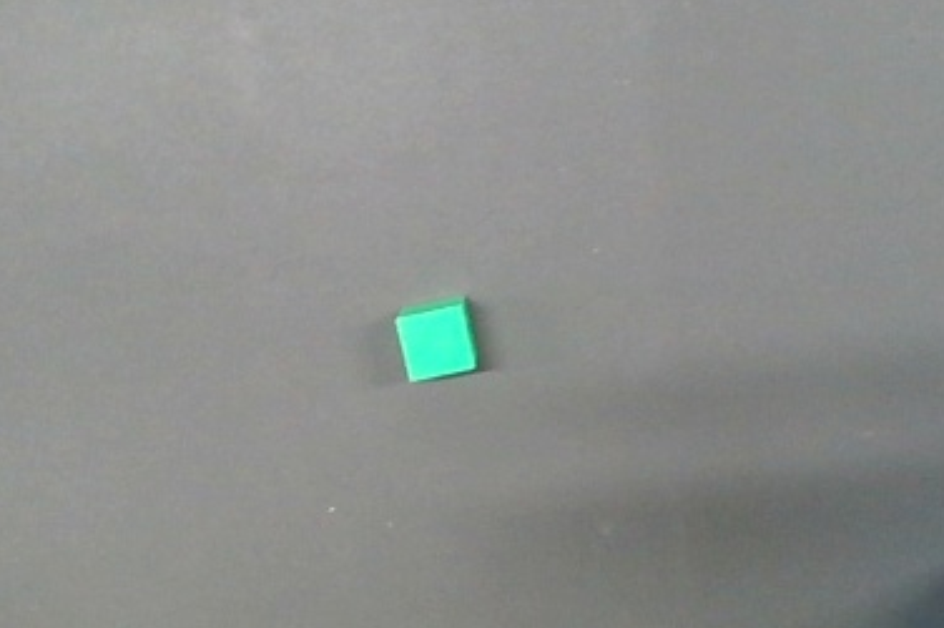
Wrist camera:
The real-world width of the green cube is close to 0.040 meters.
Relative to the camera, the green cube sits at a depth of 0.516 meters.
